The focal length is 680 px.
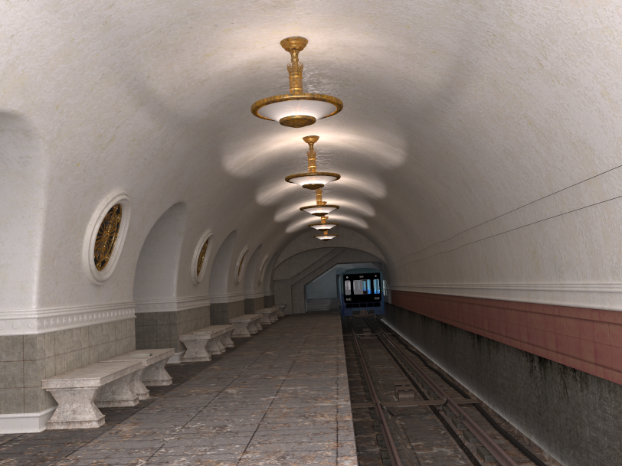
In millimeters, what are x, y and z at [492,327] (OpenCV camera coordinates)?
(3008, 1565, 11283)

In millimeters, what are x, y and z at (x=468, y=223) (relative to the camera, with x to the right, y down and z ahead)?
(2707, -171, 11698)

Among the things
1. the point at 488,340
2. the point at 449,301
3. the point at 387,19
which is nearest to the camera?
the point at 387,19

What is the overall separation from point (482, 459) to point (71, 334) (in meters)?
5.37

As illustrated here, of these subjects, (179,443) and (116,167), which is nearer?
(179,443)

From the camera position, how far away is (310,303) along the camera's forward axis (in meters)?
51.8

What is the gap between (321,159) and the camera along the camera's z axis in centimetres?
1452

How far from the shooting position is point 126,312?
976 cm

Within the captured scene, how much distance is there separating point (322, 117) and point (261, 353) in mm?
7492

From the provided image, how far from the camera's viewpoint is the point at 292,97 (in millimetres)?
6917

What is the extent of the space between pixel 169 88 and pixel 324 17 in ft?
6.32

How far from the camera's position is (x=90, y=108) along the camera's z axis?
6542 millimetres

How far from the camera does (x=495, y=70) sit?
6.46 m

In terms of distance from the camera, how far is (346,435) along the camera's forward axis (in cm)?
595

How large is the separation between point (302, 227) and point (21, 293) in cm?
2205

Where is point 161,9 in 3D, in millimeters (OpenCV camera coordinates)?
(-1293, -1932, 5877)

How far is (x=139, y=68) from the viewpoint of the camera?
6.65 meters

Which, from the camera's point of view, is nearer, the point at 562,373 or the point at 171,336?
the point at 562,373

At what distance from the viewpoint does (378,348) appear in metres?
25.5

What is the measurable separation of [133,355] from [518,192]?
17.7ft

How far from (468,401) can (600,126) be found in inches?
316

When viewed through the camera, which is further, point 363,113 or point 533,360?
point 363,113

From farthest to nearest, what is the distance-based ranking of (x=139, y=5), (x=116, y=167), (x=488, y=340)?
(x=488, y=340)
(x=116, y=167)
(x=139, y=5)
